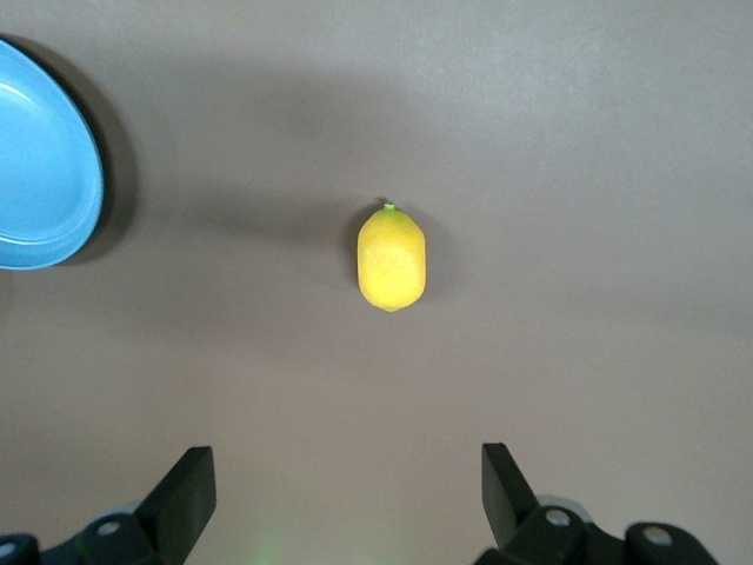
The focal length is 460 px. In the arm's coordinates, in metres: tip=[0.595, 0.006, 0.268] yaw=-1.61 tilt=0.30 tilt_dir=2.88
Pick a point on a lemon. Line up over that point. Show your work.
Lemon: at (391, 240)
Where the gripper would land: (380, 254)
Gap right in the image ≈ 0.009 m
Gap up in the image ≈ 0.010 m
Image right, in the arm's axes = (cos(yaw), sin(yaw)) = (cos(-1.61), sin(-1.61)) = (-0.039, -0.999)
Image up, in the arm's axes = (-sin(yaw), cos(yaw)) = (0.999, -0.039)
Move = gap right * image right + gap up * image up = 0.009 * (-0.039, -0.999) + 0.010 * (0.999, -0.039) = (0.010, -0.009) m
New position = tip + move = (0.595, 0.006) + (0.010, -0.009) = (0.605, -0.003) m
Length of the move = sqrt(0.010^2 + (-0.009)^2) = 0.013 m
Lined up before moving (within 0.02 m)? 0.013 < 0.02, so yes
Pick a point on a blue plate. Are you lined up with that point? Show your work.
Blue plate: at (51, 164)
Where the gripper would land: (380, 254)
Gap right in the image ≈ -0.285 m
Gap up in the image ≈ 0.063 m
Image right, in the arm's axes = (cos(yaw), sin(yaw)) = (cos(-1.61), sin(-1.61)) = (-0.039, -0.999)
Image up, in the arm's axes = (-sin(yaw), cos(yaw)) = (0.999, -0.039)
Move = gap right * image right + gap up * image up = -0.285 * (-0.039, -0.999) + 0.063 * (0.999, -0.039) = (0.074, 0.282) m
New position = tip + move = (0.595, 0.006) + (0.074, 0.282) = (0.669, 0.288) m
Length of the move = sqrt(0.074^2 + 0.282^2) = 0.292 m
Lined up (within 0.02 m)? 0.292 >= 0.02, so no
